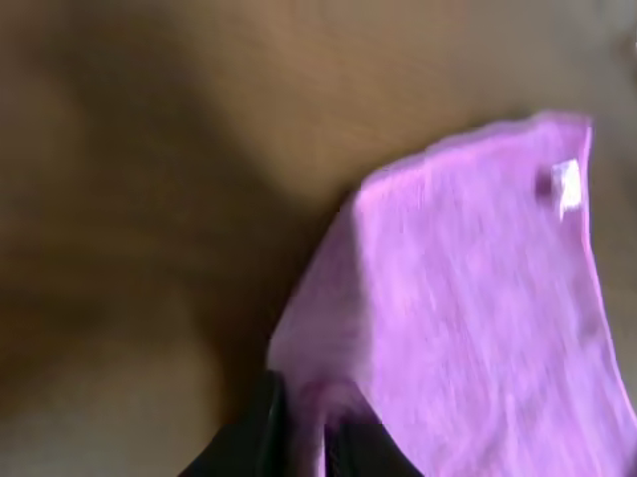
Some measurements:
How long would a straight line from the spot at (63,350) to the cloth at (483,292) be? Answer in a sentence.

Between the spot at (63,350) and the cloth at (483,292), the distance is 19.9 cm.

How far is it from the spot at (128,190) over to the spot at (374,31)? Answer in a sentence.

In the real scene, the spot at (128,190) and the spot at (374,31) are separated by 14.6 cm, point to point.

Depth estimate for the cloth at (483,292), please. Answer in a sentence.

Seen from the camera, the cloth at (483,292) lies at a depth of 23.5 cm.

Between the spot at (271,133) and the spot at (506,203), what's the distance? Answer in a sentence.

Between the spot at (271,133) and the spot at (506,203), the distance is 15.6 cm.

